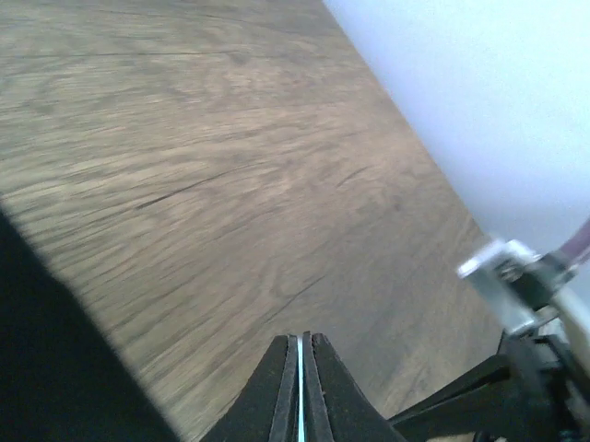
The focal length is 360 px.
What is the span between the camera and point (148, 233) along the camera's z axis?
0.213 meters

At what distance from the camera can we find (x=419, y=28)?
0.506 meters

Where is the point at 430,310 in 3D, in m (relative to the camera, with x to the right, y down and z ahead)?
(0.130, 0.085, 0.354)

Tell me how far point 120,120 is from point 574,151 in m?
0.524

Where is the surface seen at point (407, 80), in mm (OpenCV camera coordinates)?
(164, -217, 543)

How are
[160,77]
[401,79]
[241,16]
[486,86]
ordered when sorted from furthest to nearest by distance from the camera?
1. [401,79]
2. [486,86]
3. [241,16]
4. [160,77]

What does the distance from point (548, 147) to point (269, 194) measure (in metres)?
0.408

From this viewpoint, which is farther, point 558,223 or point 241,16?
point 558,223

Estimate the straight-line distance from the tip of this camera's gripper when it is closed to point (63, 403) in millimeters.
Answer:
113

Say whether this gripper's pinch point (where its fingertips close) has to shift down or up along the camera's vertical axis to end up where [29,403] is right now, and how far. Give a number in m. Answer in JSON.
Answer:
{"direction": "down", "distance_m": 0.035}

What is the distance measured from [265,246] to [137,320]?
0.102 metres

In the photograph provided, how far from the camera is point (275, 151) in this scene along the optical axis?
1.037ft

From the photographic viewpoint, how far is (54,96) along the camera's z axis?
21.5 cm

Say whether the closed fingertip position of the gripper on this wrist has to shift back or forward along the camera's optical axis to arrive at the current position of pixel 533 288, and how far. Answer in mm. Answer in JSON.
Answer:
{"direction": "forward", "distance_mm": 49}

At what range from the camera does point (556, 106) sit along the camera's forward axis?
0.453 m

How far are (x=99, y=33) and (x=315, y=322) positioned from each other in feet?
0.848

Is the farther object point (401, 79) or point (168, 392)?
point (401, 79)

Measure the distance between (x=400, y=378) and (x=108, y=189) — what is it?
0.831 feet

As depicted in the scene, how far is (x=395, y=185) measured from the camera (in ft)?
1.376

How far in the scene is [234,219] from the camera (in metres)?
0.257

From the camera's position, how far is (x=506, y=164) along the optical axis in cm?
50.9

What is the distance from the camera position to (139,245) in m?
0.207

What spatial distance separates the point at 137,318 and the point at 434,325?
0.272 meters

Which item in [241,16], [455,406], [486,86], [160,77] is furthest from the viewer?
[486,86]

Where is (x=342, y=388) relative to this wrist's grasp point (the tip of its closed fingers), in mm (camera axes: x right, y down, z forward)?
(7, -6, -32)

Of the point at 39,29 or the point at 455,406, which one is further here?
the point at 39,29

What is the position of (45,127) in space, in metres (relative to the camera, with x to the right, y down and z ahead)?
(-0.144, -0.055, 0.203)
